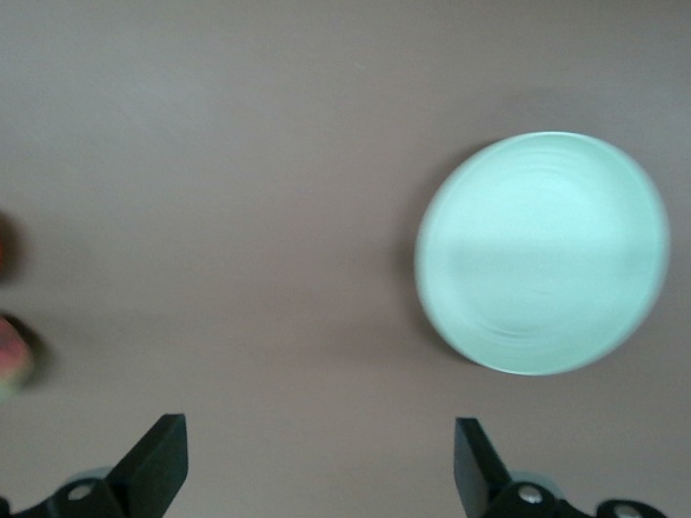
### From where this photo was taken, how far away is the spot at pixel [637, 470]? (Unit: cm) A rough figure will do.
~47 centimeters

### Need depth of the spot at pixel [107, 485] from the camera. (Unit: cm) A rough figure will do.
~11 centimeters

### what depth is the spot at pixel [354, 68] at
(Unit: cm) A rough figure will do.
~40 centimeters

